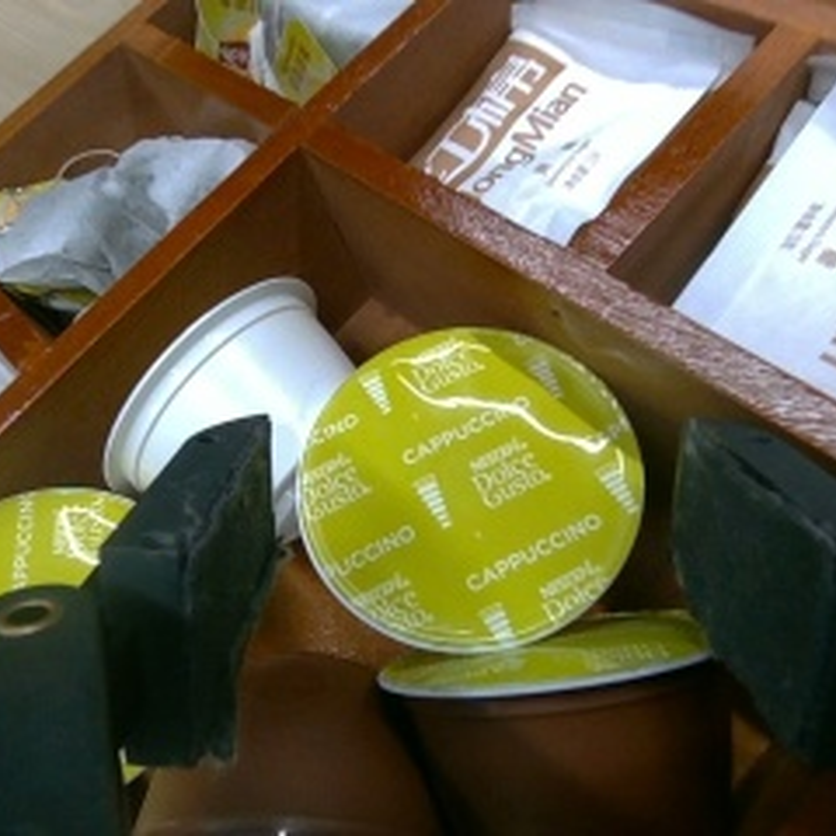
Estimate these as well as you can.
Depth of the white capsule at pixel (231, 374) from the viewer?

around 4.9 in

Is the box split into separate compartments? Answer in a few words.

Yes, it has several compartments

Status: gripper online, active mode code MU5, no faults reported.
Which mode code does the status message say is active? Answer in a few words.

Mode code MU5

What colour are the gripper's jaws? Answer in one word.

Black

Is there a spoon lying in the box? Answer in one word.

No

